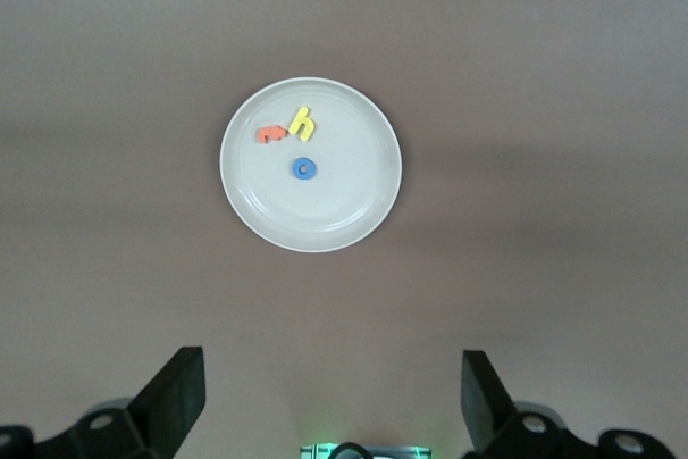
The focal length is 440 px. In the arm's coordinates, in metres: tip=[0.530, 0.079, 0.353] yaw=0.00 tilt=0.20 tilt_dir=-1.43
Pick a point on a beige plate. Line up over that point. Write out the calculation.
Beige plate: pixel (341, 209)
Spot straight below the gripper: (344, 156)
Error right in the picture: about -0.005 m
Error up in the picture: about -0.064 m
Picture right, in the arm's axes = (cos(yaw), sin(yaw)) = (cos(0.00), sin(0.00)) = (1.000, 0.000)
Picture up, in the arm's axes = (-sin(yaw), cos(yaw)) = (0.000, 1.000)
Move = error right * picture right + error up * picture up = -0.005 * (1.000, 0.000) + (-0.064) * (0.000, 1.000) = (-0.005, -0.064) m
Goal = tip + move = (0.530, 0.079) + (-0.005, -0.064) = (0.525, 0.015) m
Distance to move = sqrt((-0.005)^2 + (-0.064)^2) = 0.064 m
Lined up to begin with (within 0.02 m)? 0.064 >= 0.02, so no
